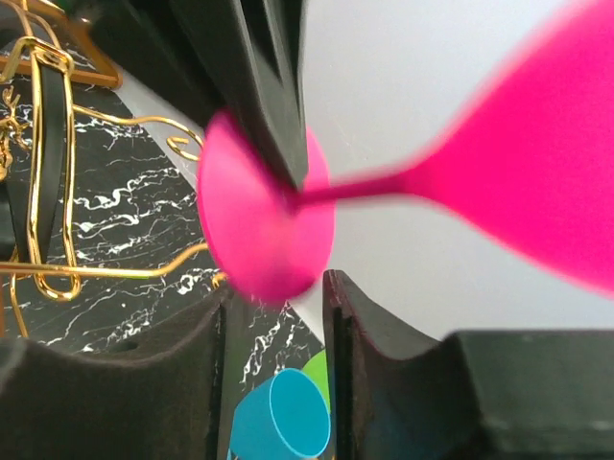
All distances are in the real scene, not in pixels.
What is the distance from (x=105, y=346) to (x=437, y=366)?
0.47 meters

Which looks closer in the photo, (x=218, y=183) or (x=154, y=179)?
(x=218, y=183)

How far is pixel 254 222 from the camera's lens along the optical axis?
0.12 m

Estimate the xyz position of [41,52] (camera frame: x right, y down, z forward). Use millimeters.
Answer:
(-143, -97, 200)

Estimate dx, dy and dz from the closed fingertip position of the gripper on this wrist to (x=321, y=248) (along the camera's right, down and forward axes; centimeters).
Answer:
(1.4, -1.1, 0.0)

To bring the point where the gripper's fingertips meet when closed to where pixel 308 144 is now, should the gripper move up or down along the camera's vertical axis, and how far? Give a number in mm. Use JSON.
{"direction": "up", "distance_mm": 52}

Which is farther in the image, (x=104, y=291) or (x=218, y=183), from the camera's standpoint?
(x=104, y=291)

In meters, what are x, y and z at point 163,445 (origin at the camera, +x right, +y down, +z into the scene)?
(-0.024, 0.035, 0.062)

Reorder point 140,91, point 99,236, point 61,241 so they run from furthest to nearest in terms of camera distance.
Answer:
point 140,91 > point 99,236 > point 61,241

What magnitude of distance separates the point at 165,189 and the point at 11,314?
1.111ft

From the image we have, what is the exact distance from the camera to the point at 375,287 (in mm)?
713

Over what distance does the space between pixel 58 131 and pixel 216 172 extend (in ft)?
0.41

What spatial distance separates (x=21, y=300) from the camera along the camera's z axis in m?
0.39

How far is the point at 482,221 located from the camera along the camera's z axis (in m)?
0.10

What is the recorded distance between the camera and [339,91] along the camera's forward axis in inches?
24.92

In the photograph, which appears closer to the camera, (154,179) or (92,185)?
(92,185)

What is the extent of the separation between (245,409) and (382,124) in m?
0.48

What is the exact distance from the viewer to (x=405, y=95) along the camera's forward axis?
1.990 ft

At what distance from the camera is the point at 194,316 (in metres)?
0.09

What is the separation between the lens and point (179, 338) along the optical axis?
7.8 cm

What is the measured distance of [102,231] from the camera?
51.7cm

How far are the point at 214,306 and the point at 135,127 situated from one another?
27.85 inches

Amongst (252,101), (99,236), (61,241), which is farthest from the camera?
(99,236)

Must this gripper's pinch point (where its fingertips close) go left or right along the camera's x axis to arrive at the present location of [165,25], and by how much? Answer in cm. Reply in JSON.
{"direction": "left", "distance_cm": 3.4}

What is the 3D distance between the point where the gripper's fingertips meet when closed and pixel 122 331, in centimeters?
39.1

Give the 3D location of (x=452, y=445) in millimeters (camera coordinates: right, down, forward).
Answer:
(16, 23, 41)

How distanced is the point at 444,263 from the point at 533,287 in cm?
14.9
